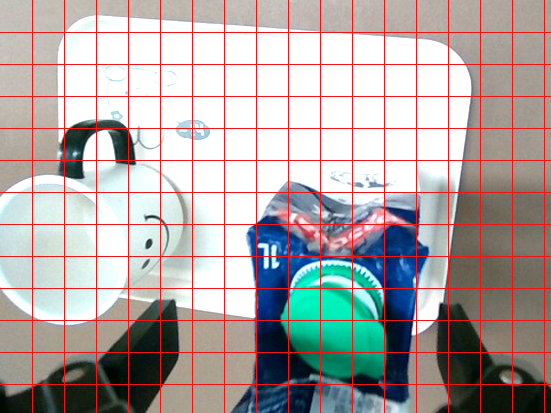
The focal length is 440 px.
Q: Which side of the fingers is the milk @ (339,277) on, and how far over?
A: 10mm right
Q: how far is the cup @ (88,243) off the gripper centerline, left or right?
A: 185mm left
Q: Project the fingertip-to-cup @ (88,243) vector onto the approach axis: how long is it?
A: ~179mm
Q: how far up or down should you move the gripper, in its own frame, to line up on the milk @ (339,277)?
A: 23mm up
